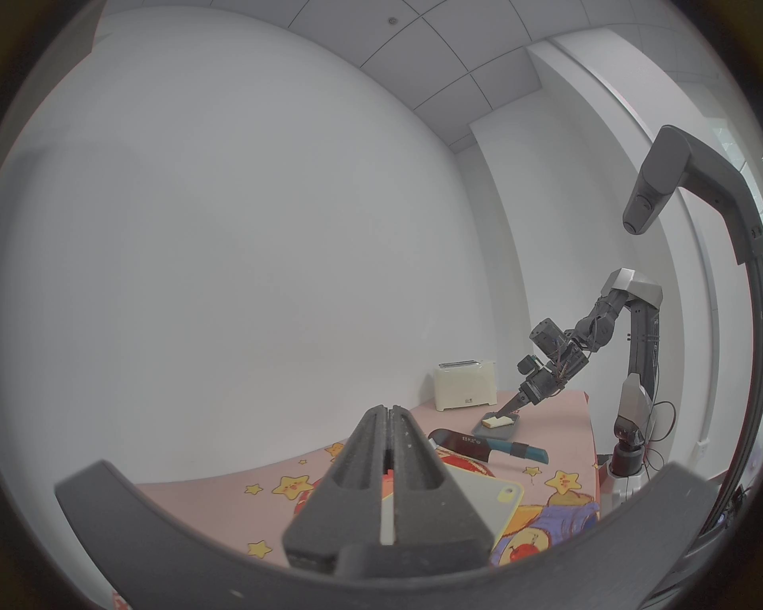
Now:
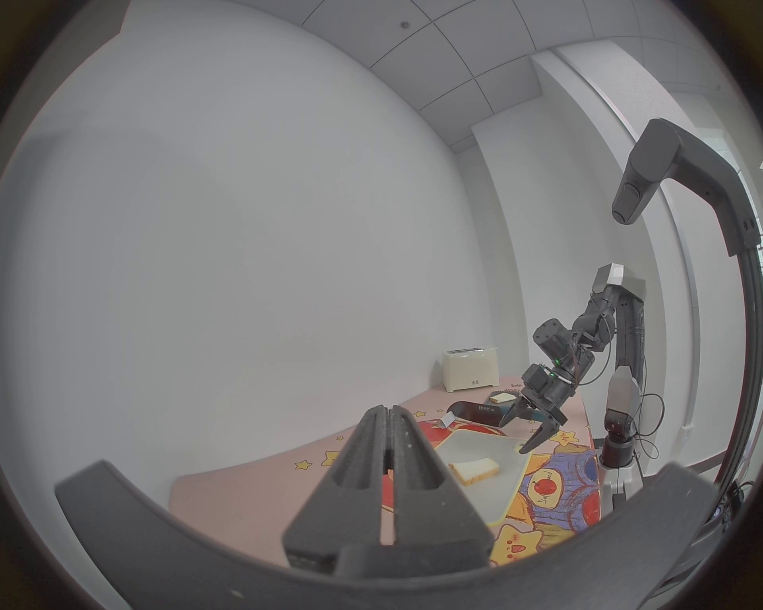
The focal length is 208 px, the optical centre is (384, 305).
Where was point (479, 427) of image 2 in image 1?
[463, 460]
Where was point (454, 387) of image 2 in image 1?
[445, 405]
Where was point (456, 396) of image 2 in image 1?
[444, 417]
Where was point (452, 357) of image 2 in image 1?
[444, 371]
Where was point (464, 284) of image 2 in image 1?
[463, 289]
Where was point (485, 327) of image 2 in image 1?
[488, 335]
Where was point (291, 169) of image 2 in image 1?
[259, 170]
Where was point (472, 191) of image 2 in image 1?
[473, 192]
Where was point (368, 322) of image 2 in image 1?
[342, 333]
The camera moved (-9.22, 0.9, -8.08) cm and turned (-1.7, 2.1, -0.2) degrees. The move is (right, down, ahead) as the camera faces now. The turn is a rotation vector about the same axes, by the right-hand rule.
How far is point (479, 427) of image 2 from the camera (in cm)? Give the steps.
Same point in image 1: (463, 460)
Lens distortion: too large to triangulate
Depth ≈ 46.6 cm
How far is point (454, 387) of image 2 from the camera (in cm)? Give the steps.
Same point in image 1: (445, 405)
Lens distortion: too large to triangulate
Depth ≈ 78.6 cm
